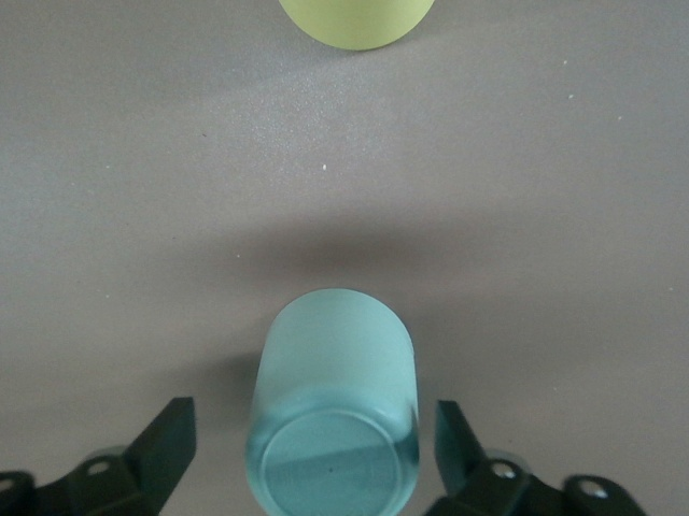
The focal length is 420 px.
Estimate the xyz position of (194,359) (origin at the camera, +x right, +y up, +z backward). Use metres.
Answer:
(-0.077, -0.050, -0.208)

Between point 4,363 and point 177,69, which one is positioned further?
point 4,363

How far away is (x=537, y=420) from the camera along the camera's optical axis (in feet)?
0.697

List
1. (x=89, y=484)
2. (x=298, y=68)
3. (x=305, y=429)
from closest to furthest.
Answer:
(x=89, y=484) < (x=305, y=429) < (x=298, y=68)

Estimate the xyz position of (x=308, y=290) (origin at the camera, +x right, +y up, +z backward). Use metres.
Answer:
(-0.019, -0.015, -0.202)

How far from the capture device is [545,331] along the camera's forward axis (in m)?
0.204

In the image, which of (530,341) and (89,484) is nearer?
(89,484)

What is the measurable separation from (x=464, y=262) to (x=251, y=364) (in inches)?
4.58

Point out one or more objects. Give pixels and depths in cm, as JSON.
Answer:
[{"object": "mint green cup", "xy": [335, 407], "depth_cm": 12.5}]

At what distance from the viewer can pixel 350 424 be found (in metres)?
0.125

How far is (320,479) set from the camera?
0.422 ft

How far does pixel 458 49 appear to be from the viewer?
0.182m

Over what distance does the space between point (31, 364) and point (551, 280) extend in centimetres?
26.2

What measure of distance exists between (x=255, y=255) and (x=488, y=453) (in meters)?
0.157

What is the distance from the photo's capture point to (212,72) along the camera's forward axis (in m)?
0.185

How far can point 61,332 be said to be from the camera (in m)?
0.206

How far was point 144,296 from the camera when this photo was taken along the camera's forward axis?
20.3 cm

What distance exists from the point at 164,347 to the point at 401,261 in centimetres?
12.5
